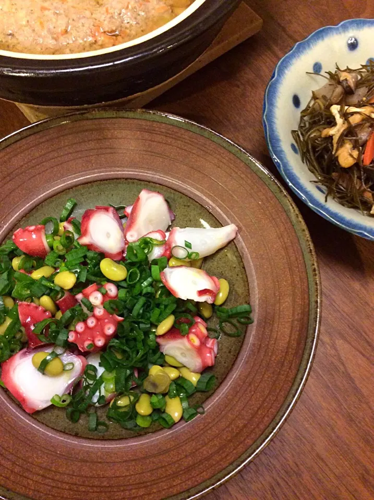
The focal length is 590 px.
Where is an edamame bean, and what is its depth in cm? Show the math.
Position in the image: (50, 366)
Opposite edges: (33, 355), (62, 371)
Apparent span = √((62 − 33)² + (371 − 355)²) = 33 px
Real span ≈ 1.6 cm
Distance = focal length × real span / apparent span = 590 × 1.6 / 33 = 28.6 cm
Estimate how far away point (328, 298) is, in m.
0.334
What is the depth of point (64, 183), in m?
0.322
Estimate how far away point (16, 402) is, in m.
0.290
